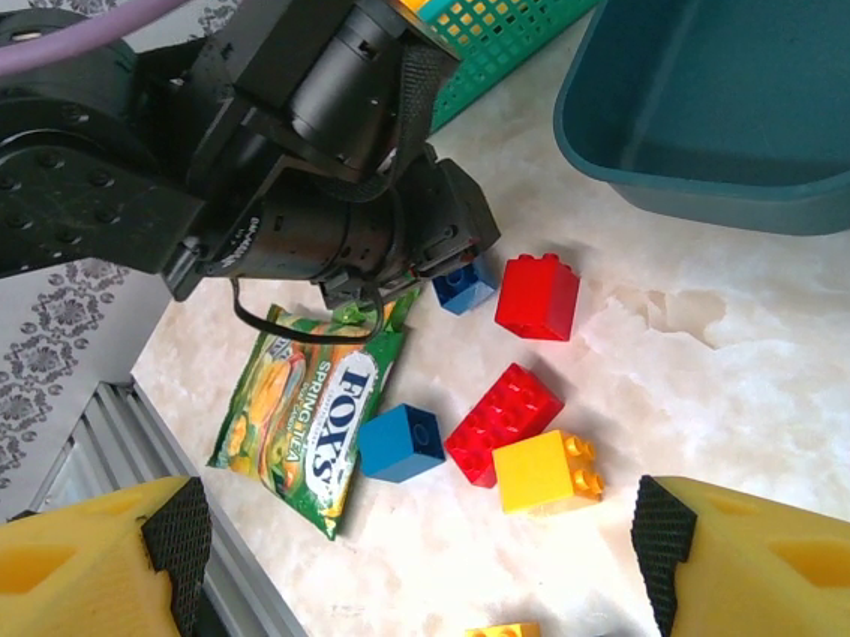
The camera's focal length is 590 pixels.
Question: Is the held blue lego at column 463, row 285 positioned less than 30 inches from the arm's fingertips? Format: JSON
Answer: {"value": true}

